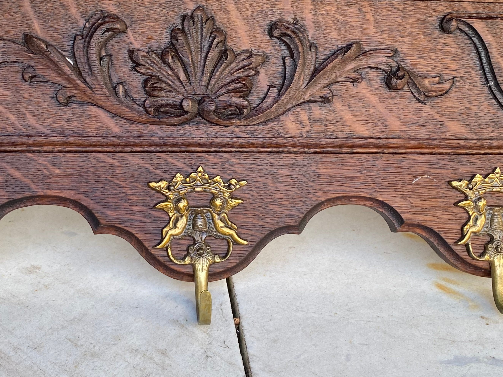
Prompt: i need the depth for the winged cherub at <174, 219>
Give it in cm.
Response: About 65.3 cm from the camera.

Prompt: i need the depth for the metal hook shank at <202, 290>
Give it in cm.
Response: About 64.7 cm from the camera.

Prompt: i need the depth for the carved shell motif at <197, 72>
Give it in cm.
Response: About 64.8 cm from the camera.

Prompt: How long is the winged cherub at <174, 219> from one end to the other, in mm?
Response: 45 mm, roughly.

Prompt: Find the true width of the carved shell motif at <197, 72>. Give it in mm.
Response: I'd put it at 103 mm.

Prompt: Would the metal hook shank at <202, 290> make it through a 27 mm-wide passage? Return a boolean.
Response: true

